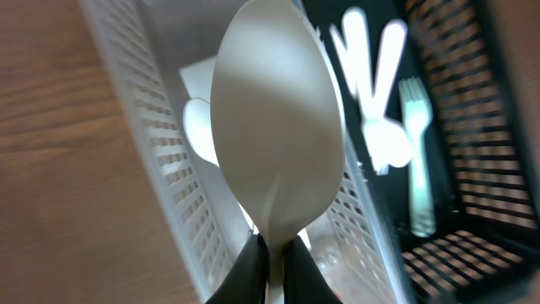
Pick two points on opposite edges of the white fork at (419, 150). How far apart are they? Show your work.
True size ~ 15.8 cm
Edge pixels: (413, 79), (427, 236)
Size in the image = sqrt((427 - 413)**2 + (236 - 79)**2) = 158 px
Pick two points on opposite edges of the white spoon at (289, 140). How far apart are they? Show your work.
True size ~ 4.0 cm
Edge pixels: (216, 153), (344, 132)
Size in the image = sqrt((344 - 216)**2 + (153 - 132)**2) = 130 px
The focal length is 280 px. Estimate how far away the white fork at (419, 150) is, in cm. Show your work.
Depth = focal length * true size / size in the image = 280 * 15.8 / 158 = 28.0 cm
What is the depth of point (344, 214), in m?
0.229
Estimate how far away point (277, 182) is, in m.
0.085
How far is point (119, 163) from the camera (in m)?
0.251
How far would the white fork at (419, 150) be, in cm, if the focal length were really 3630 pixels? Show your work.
Depth = focal length * true size / size in the image = 3630 * 15.8 / 158 = 363.0 cm
